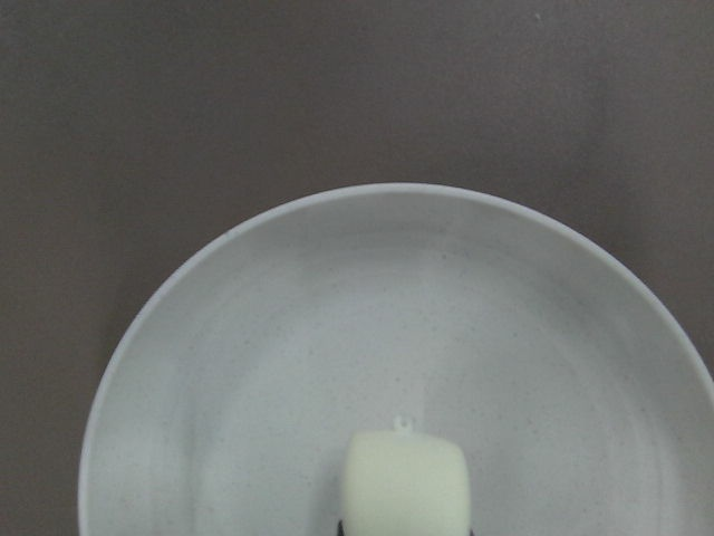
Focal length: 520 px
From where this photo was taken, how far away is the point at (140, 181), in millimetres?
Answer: 195 mm
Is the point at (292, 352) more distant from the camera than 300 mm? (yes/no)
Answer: no
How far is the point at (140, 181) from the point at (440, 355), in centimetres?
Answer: 12.8 cm
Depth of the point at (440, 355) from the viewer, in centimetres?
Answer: 17.6 cm
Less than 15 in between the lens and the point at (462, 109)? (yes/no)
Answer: yes
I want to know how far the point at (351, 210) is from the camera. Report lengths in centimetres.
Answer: 16.3 cm
